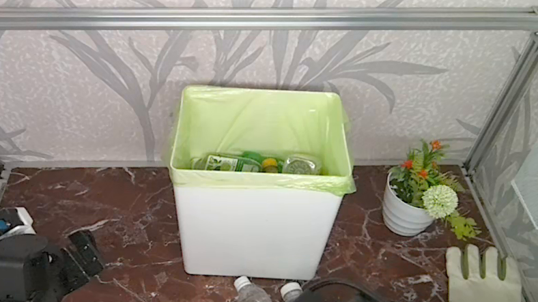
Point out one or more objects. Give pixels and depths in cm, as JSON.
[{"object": "potted plant white pot", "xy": [420, 192], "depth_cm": 100.4}]
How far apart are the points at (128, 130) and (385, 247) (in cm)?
64.9
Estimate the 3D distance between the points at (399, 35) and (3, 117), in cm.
89.4
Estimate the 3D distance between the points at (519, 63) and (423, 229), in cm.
40.1
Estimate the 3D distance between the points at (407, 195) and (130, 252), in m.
0.600
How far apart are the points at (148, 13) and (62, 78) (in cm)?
25.5
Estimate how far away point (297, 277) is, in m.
1.022
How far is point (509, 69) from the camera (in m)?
1.086
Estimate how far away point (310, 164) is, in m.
0.890
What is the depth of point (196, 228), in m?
0.897
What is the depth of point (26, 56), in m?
1.055
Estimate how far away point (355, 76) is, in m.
1.103
